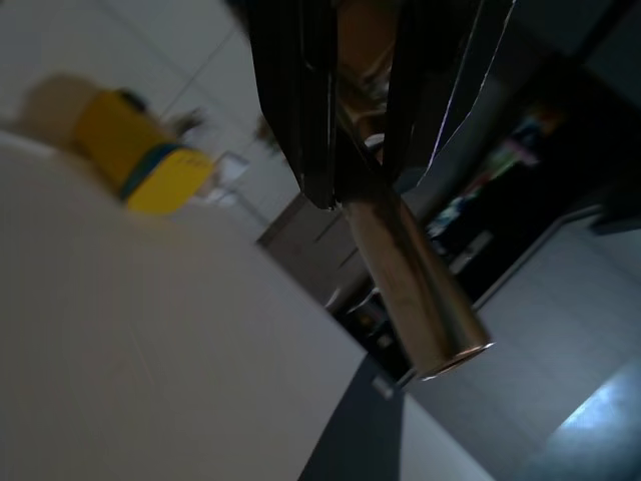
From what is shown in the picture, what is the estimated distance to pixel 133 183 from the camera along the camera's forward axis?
0.919 m

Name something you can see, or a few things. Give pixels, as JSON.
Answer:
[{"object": "metal broom handle", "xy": [401, 281]}]

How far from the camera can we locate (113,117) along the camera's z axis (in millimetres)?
940

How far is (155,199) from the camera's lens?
97.9 cm

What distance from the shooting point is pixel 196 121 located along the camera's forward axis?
1.250m

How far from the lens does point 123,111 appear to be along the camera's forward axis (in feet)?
3.082

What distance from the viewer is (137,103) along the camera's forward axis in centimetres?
101.1

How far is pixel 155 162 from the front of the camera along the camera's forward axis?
0.907 m

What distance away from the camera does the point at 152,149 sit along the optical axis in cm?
90.9
